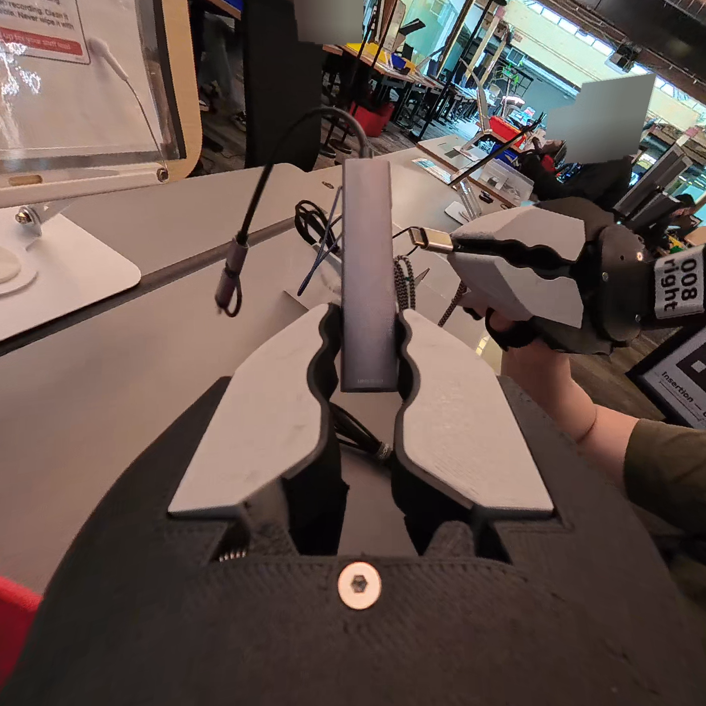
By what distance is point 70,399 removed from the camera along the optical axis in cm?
30.4

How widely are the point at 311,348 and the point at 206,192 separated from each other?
0.61 metres

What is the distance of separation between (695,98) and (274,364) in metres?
7.23

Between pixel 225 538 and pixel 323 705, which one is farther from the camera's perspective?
pixel 225 538

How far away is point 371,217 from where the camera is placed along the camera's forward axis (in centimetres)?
15.0

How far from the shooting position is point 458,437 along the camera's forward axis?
0.250 ft

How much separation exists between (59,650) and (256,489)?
0.03m

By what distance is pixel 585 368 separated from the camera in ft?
8.24

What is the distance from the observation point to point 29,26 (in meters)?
0.23

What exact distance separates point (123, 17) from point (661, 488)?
66.7 cm

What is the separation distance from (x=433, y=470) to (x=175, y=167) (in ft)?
1.28

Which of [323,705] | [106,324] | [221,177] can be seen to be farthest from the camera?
[221,177]

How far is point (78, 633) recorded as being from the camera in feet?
0.17

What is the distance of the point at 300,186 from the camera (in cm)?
78.4

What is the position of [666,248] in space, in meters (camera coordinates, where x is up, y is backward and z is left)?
(1.122, -3.584, -3.354)

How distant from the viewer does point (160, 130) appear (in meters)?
0.32

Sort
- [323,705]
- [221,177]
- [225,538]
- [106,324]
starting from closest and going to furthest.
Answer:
1. [323,705]
2. [225,538]
3. [106,324]
4. [221,177]

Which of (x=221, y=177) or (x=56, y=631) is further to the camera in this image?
(x=221, y=177)

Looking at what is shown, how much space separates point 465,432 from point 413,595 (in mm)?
35

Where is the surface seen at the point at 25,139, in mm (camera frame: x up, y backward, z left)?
(141, -241, 214)

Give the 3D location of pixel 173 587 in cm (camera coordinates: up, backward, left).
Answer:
(-3.3, -5.3, 2.5)

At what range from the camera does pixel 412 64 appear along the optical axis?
451.0cm
